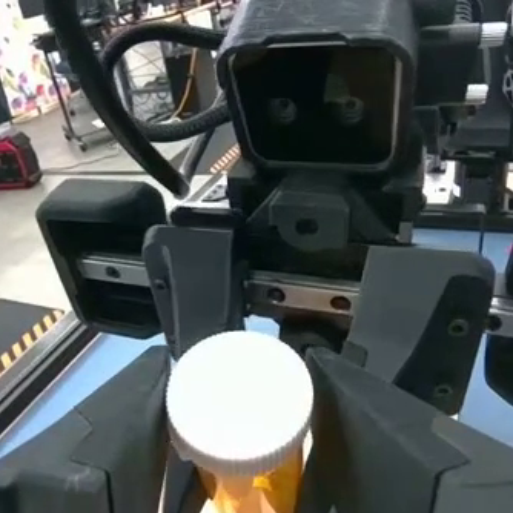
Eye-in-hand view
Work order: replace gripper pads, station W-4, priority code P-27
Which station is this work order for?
The work order is for station W-4.

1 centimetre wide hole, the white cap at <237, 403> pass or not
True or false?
False

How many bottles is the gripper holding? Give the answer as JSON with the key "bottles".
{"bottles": 1}

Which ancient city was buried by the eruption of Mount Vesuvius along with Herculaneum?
Pompeii was buried along with Herculaneum when Vesuvius erupted in AD 79.

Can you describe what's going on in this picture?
A dark gripper holds an amber bottle with a ridged lid between its fingers, with a metal rail and a boxy black housing behind it. Beyond that are a light blue surface, black and yellow hazard striping, and a workshop-like space with cables and equipment on a pale floor.

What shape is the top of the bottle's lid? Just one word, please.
Round

